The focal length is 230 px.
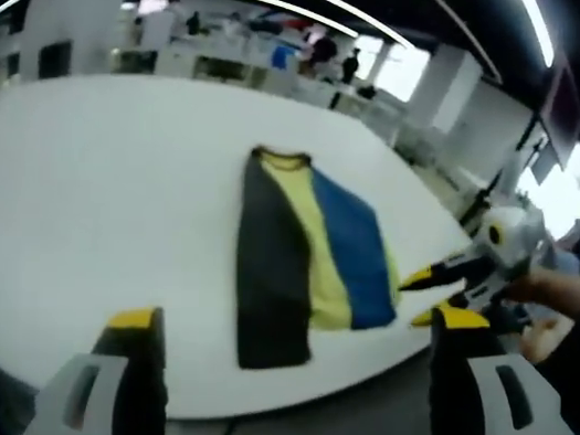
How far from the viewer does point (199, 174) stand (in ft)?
1.407

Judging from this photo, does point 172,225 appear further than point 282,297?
Yes

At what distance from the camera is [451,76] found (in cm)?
290.9

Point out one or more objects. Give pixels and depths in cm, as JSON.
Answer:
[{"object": "garment", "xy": [304, 252], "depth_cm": 35.4}, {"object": "white table", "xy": [99, 186], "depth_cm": 31.0}]

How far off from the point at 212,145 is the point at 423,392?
65.1cm

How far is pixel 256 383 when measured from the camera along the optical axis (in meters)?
0.207

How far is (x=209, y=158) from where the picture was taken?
47.9cm

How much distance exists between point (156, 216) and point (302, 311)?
25.4cm

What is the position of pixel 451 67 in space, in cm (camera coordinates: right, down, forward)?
(292.7, -271.8, 286.0)

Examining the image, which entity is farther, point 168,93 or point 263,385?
point 168,93

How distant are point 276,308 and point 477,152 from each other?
516.8cm

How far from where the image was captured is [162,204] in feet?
1.122

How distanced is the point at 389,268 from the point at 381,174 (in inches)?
18.26

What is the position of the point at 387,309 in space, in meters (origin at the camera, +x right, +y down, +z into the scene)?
(0.155, 0.149, 0.333)

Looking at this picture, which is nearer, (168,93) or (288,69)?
(168,93)

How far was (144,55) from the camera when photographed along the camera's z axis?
2136 millimetres

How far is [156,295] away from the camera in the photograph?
0.238 meters

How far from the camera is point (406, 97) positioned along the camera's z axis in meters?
4.223
